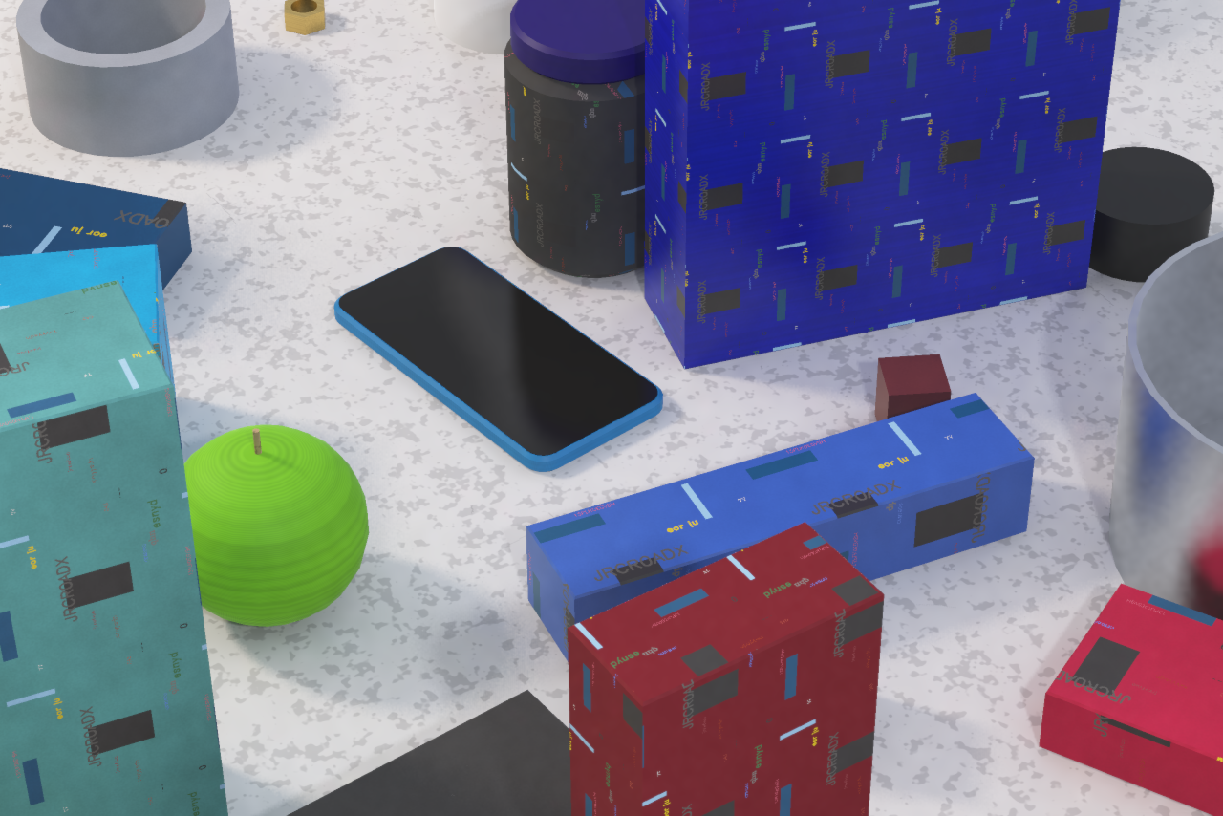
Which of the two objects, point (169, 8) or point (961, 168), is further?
point (169, 8)

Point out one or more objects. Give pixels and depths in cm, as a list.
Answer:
- jar (577, 134): 119.6 cm
- box (829, 483): 107.9 cm

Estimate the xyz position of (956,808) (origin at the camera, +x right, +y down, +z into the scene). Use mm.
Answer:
(120, 139, 1001)

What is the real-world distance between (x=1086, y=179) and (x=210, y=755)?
1.524ft

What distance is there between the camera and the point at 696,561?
1.046m

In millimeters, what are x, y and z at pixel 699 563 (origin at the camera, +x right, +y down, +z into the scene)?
(32, 56, 1047)

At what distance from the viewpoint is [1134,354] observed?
1047 mm

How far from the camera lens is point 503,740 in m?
0.967

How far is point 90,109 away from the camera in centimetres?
131.0

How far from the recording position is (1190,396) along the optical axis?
1.146 meters

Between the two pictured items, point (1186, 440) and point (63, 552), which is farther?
point (1186, 440)

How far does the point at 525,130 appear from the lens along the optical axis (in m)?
1.209

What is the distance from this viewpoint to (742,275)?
3.856 feet

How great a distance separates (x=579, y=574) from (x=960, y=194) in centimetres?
25.9

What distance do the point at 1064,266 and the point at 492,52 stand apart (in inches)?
12.58

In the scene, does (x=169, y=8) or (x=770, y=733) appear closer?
(x=770, y=733)

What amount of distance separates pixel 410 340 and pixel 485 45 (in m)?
0.242

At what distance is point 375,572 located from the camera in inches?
43.26
